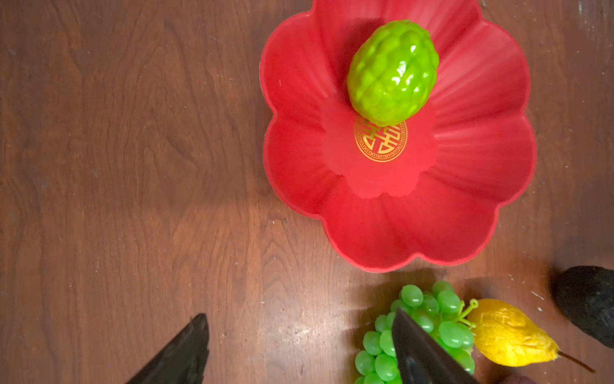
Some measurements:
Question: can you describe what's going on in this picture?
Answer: a gripper is held over a brown wooden surface, with its dark fingers showing at the bottom. near the top right there's a red flower-shaped bowl with a bumpy green fruit in it. below the bowl are some green grapes and a yellow pear-shaped fruit, with a dark rounded object at the right edge.

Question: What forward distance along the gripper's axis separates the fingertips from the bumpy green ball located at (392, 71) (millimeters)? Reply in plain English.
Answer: Ignoring sideways offset, the bumpy green ball located at (392, 71) is ahead of the fingertips along the tool axis by 131 mm.

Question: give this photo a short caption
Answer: fake fruit and a bowl on a table

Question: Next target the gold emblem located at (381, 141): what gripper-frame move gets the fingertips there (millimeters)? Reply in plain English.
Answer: In the end effector's own frame, reaching the gold emblem located at (381, 141) takes a move of 87 mm to the right, 34 mm up and 167 mm forward.

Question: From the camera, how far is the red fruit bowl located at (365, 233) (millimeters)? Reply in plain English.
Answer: The estimated depth of the red fruit bowl located at (365, 233) from the camera is 198 mm.

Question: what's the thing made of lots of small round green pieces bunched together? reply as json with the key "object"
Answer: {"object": "bunch of grapes"}

